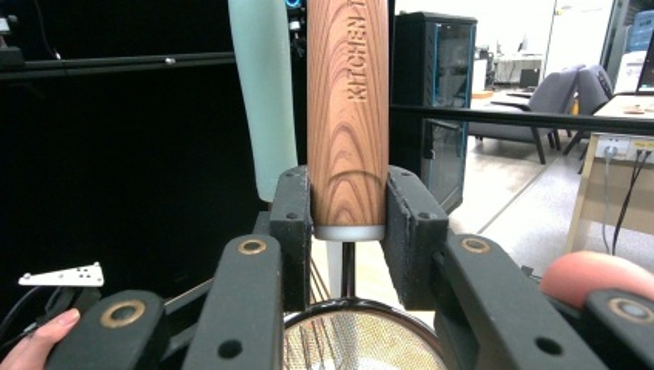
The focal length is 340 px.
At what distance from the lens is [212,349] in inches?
1.88

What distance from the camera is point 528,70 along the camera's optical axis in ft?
13.853

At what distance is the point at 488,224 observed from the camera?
2021 mm

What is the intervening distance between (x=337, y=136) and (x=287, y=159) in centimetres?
6.7

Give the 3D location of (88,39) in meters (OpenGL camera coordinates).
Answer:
(-0.647, 0.397, -0.907)

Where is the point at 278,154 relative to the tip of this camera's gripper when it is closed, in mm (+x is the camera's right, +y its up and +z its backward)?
(-31, 20, -43)

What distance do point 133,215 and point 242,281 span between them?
4.161 feet

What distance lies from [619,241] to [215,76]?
84.65 inches

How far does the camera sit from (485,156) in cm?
323.0

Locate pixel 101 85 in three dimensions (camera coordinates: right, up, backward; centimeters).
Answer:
(-66.1, 29.2, -97.8)

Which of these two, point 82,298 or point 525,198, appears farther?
point 525,198

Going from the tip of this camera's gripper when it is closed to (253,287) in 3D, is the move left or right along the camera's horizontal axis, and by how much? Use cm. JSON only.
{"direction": "left", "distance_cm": 2.2}

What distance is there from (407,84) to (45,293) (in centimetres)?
137.2

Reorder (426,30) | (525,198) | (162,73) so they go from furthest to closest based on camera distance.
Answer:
(525,198)
(426,30)
(162,73)

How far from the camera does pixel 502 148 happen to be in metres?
3.396

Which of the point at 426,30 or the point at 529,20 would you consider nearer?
the point at 426,30

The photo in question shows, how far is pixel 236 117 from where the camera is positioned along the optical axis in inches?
50.44

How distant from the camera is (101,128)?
101.4cm

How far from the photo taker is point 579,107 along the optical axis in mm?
2912

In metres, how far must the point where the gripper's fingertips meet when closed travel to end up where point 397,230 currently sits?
0.028

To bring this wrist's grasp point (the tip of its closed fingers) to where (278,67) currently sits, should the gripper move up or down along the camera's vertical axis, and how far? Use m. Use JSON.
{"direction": "up", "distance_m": 0.058}

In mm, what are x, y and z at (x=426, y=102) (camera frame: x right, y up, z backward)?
(442, 363, -1475)

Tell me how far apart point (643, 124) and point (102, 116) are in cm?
149.2

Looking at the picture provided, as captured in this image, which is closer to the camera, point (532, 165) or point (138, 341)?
point (138, 341)

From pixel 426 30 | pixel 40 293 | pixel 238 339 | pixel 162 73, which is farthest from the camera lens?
pixel 426 30

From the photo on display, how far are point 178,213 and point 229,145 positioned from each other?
0.316 m

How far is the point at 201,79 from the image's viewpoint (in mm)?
1151
